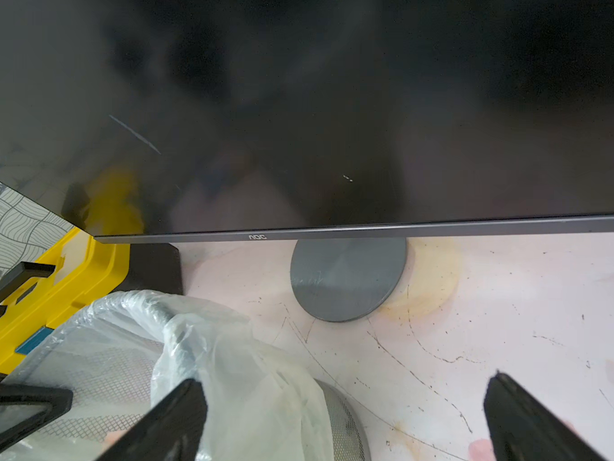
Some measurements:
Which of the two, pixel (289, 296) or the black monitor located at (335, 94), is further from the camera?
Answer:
I'd go with pixel (289, 296).
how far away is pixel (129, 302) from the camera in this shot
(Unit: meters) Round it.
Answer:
I'd say 0.24 m.
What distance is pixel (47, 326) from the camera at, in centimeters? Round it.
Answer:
Maybe 56 cm.
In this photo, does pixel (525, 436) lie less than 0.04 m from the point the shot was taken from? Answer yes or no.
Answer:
no
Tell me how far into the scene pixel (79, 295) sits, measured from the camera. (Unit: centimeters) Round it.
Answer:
Estimated at 55 cm.
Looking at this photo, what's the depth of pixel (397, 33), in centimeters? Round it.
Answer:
It's 13 cm away.
